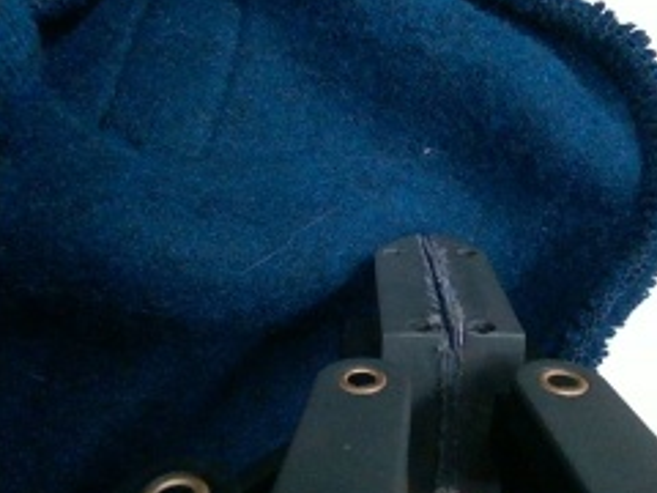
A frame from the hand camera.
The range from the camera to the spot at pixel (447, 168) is 10.1cm.
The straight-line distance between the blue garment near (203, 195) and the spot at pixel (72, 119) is 2.5cm.
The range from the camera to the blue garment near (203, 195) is 9.5cm.
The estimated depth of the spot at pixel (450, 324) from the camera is 7.7cm.
